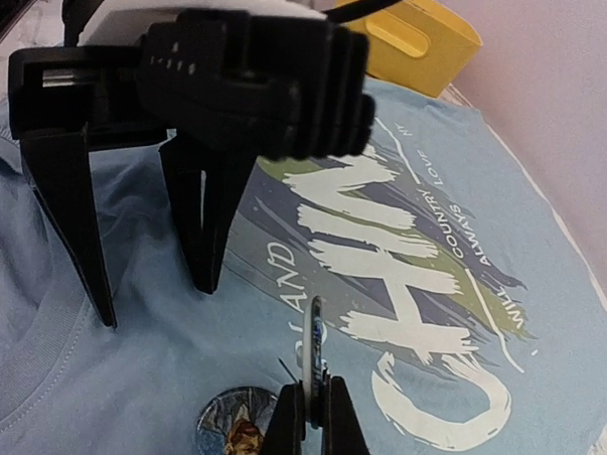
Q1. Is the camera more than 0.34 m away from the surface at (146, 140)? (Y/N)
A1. N

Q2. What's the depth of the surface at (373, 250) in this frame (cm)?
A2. 23.0 cm.

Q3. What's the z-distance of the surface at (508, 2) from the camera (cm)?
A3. It's 48.1 cm away.

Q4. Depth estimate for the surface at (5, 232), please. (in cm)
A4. About 13.3 cm from the camera.

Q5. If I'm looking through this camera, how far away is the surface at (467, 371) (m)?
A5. The depth is 0.195 m.

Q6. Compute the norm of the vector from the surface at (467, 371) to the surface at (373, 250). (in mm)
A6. I get 104 mm.

